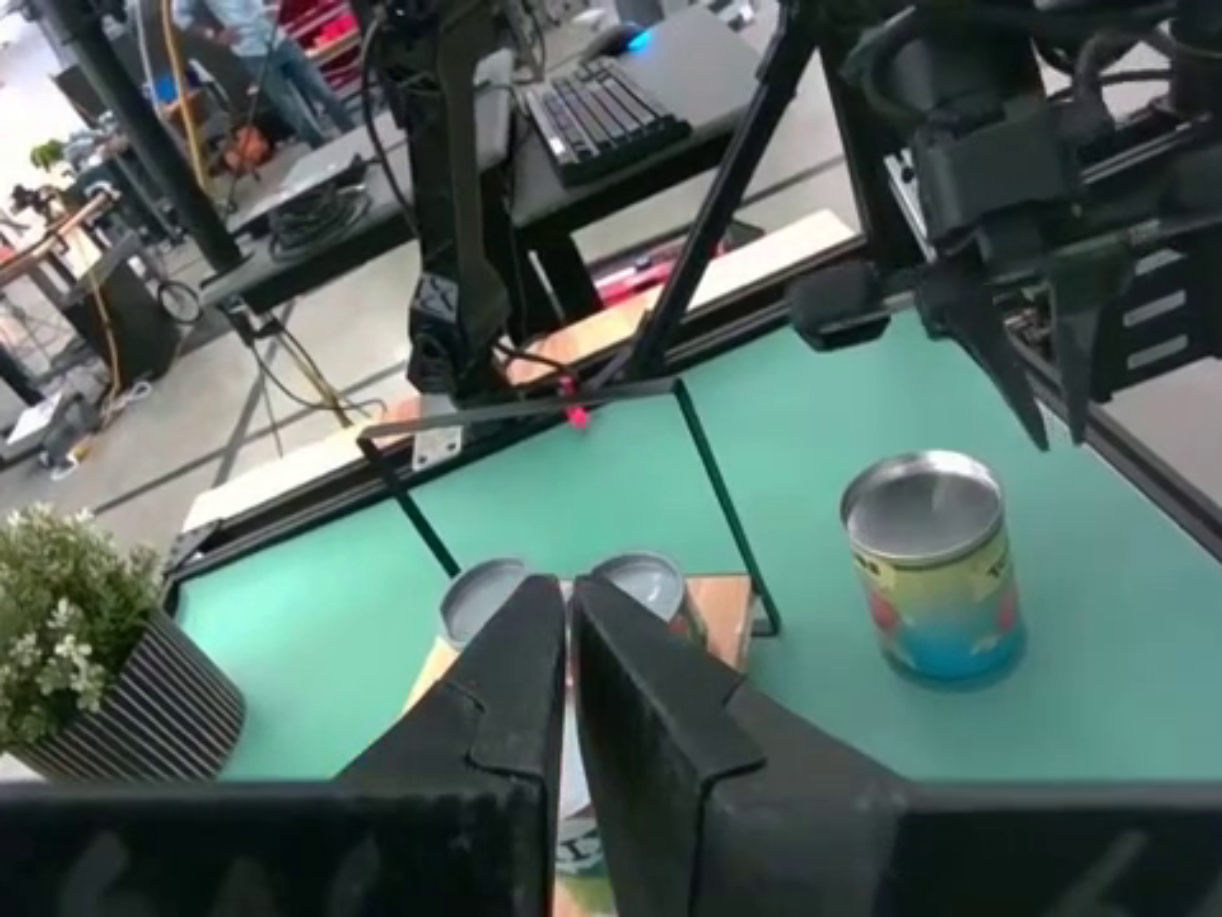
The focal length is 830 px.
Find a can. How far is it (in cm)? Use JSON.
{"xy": [922, 505], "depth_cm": 36.6}
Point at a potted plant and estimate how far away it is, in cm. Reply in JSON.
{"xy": [44, 671], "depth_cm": 49.6}
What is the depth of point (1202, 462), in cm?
136.6
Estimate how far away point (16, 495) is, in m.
4.048
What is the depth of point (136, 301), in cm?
442.6
